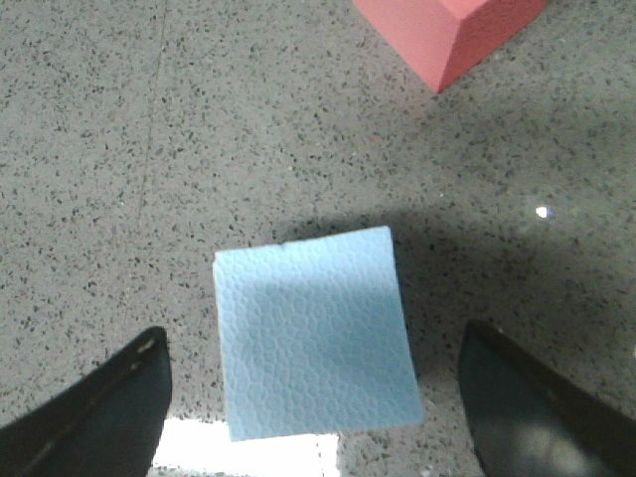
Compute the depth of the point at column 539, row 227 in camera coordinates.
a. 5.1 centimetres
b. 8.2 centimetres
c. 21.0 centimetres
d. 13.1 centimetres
c.

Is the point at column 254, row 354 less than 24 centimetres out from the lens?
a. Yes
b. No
a.

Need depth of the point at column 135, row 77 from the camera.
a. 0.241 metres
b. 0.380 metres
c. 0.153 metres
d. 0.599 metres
a.

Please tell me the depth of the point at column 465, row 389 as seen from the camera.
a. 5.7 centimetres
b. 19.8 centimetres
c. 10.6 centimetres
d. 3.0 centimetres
c.

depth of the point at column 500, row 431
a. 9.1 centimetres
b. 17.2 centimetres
a.

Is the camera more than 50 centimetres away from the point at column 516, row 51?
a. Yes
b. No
b.

